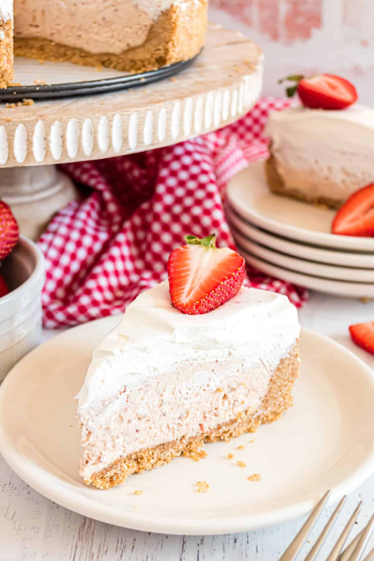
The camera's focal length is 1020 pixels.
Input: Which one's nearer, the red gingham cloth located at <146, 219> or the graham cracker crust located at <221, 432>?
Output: The graham cracker crust
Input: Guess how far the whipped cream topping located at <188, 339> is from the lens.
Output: 505mm
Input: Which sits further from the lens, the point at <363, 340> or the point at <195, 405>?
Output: The point at <363, 340>
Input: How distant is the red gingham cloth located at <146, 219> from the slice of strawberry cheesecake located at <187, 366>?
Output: 214mm
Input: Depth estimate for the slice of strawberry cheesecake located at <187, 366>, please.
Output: 511mm
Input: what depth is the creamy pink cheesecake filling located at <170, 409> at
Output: 517mm
